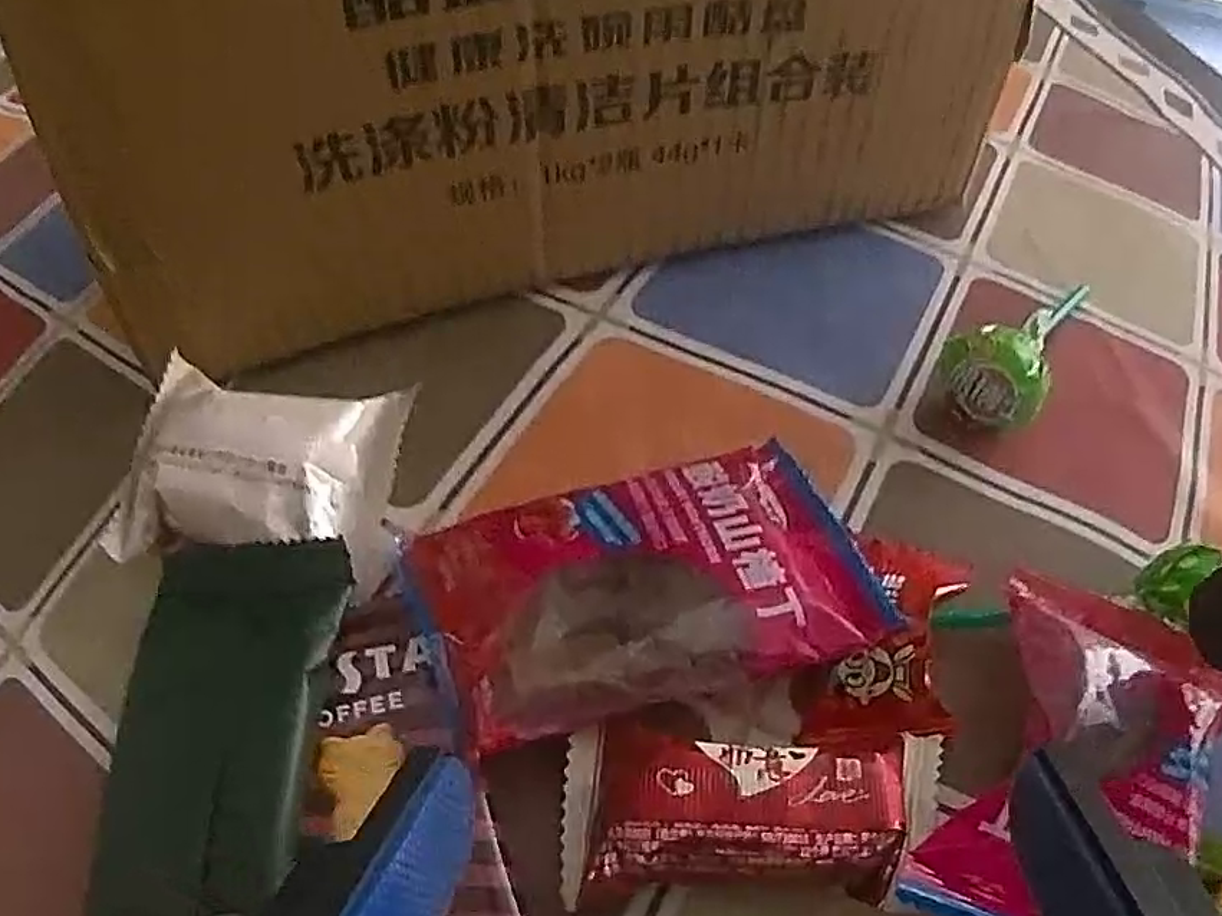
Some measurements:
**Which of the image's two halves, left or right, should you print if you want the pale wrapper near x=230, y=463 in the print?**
left

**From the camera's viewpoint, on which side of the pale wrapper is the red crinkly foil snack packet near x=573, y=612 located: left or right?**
right

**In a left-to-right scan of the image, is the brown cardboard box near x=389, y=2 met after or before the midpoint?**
before

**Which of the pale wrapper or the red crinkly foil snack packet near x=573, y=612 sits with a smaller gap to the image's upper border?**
the pale wrapper

